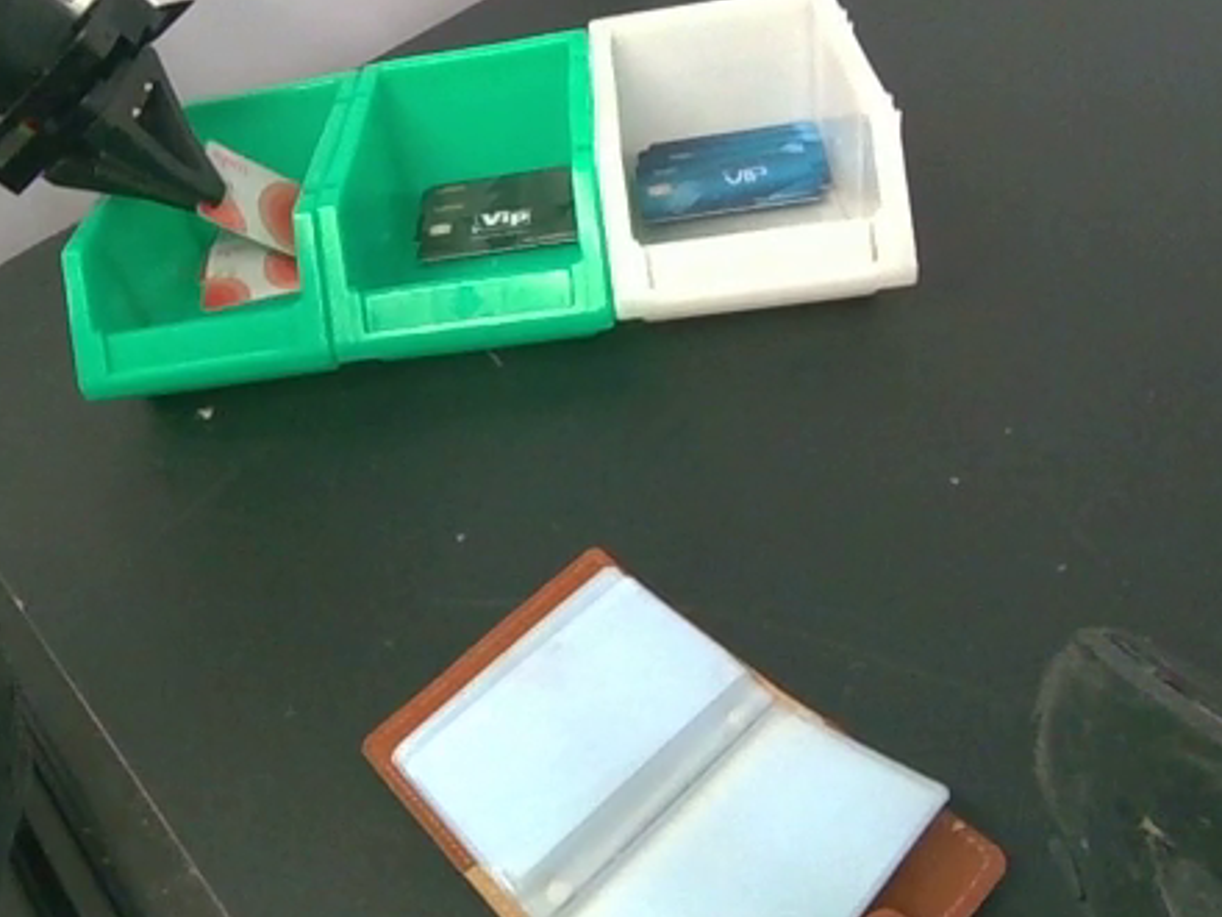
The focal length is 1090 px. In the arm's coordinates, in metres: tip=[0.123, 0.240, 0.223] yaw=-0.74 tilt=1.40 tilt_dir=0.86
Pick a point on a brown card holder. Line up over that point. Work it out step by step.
Brown card holder: at (951, 868)
Going straight down, the gripper lands: below the image
Error right in the image ≈ 0.068 m
Error up in the image ≈ 0.081 m
Image right, in the arm's axes = (cos(yaw), sin(yaw)) = (cos(-0.74), sin(-0.74)) = (0.738, -0.674)
Image up, in the arm's axes = (-sin(yaw), cos(yaw)) = (0.674, 0.738)
Move = error right · image right + error up · image up = 0.068 · (0.738, -0.674) + 0.081 · (0.674, 0.738) = (0.105, 0.014) m
New position = tip + move = (0.123, 0.240) + (0.105, 0.014) = (0.228, 0.254) m
Distance to move = √(0.105² + 0.014²) = 0.106 m
Lined up already (within 0.02 m)? 0.106 ≥ 0.02, so no
